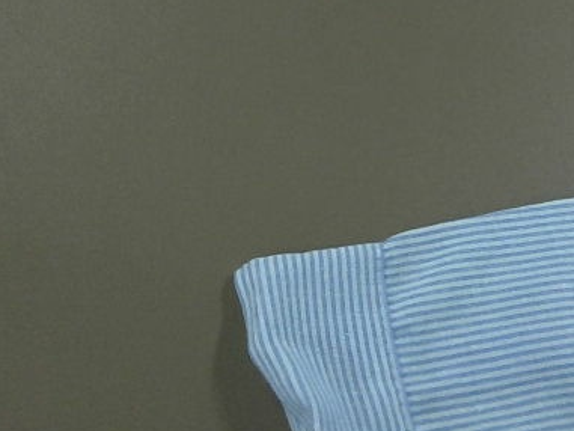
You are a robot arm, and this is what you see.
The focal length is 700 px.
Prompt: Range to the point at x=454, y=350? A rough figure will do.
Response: 8 inches

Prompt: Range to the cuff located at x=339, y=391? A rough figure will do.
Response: 7 inches

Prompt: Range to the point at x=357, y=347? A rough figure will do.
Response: 8 inches

